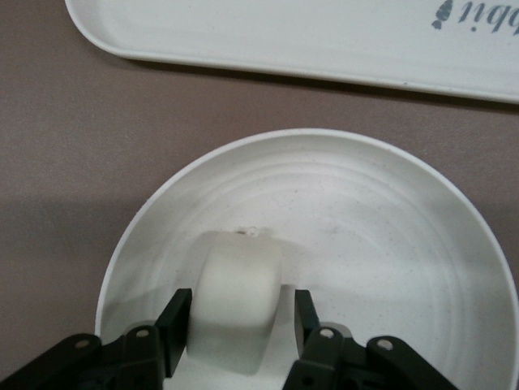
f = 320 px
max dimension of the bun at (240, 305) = 6 centimetres
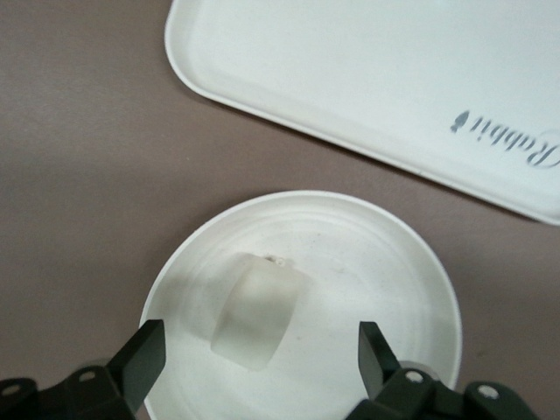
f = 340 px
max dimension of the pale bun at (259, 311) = 7 centimetres
